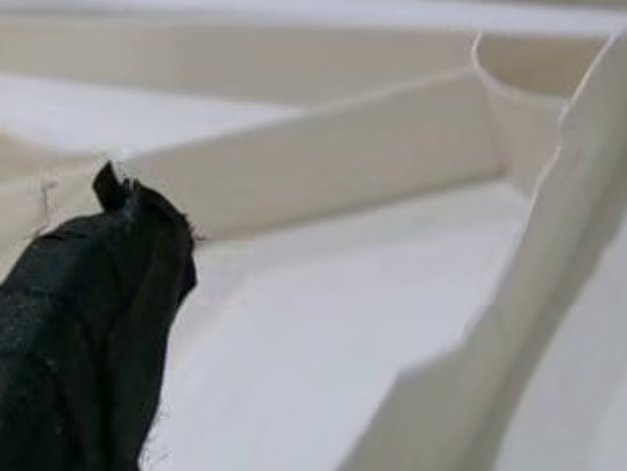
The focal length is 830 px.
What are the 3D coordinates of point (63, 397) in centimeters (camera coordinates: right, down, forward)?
(-2.0, 1.3, 7.2)

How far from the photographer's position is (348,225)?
211 millimetres

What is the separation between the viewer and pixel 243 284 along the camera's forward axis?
0.688ft

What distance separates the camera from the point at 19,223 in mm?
235

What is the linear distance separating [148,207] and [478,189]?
12.4cm

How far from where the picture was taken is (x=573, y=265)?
0.543 feet

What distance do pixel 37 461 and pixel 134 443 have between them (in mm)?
20

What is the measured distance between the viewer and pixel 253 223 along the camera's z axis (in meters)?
0.224

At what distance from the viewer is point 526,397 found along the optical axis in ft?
0.484

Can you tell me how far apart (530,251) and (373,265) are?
0.160ft

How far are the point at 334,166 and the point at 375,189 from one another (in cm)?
1.2

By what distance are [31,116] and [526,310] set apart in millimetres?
223

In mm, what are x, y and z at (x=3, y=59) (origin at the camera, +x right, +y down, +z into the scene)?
(-128, -73, 351)

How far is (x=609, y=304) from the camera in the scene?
0.156 m

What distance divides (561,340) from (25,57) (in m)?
0.264

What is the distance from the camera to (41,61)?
33.4 centimetres

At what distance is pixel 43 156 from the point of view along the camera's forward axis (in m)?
0.275

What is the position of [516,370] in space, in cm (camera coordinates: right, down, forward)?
(3.7, 2.5, 15.2)
